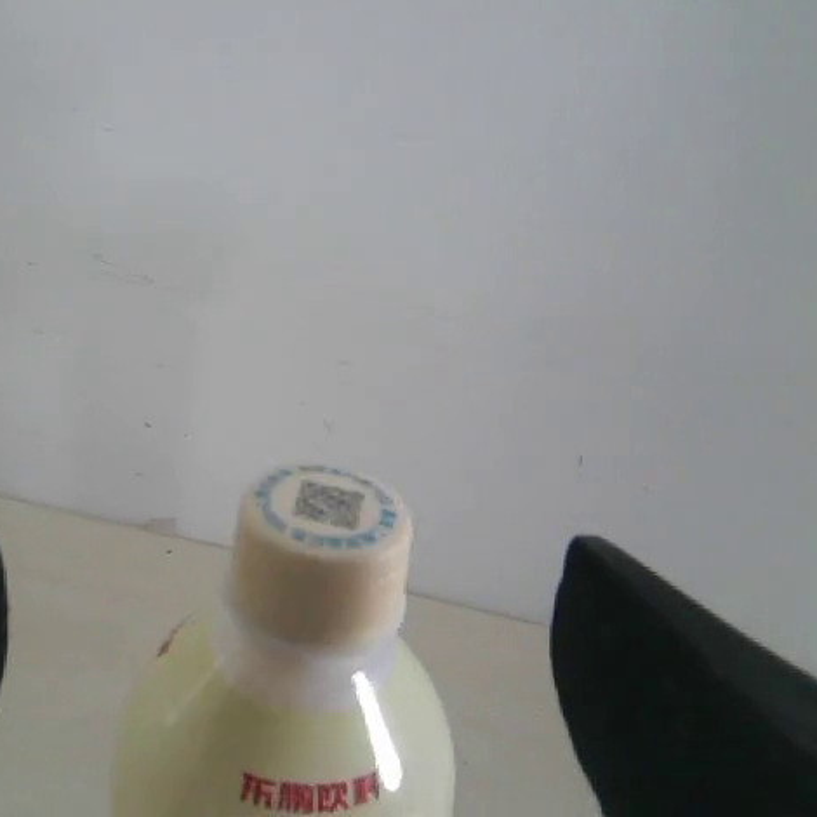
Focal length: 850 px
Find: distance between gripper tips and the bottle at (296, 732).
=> My estimate: 32 millimeters.
